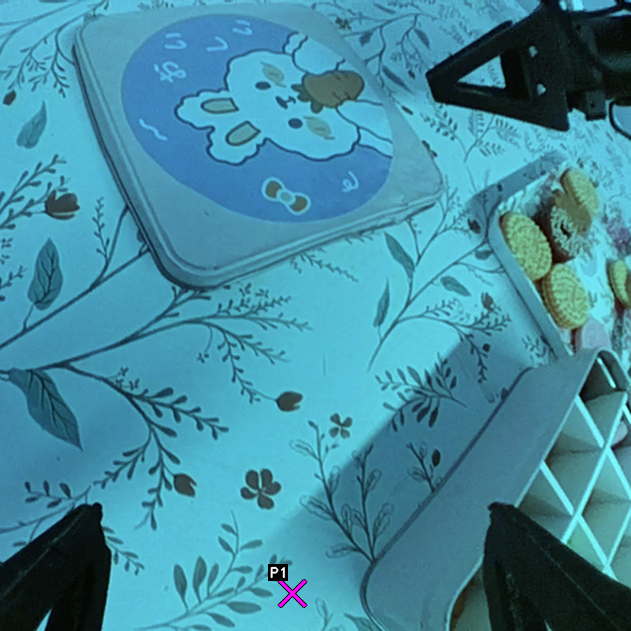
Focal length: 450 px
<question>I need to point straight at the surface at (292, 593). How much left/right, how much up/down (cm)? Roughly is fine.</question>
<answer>Move the gripper 0 centimeters left and 9 centimeters down.</answer>
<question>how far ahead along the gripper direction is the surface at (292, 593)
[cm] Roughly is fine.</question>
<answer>Around 3 centimeters forward.</answer>
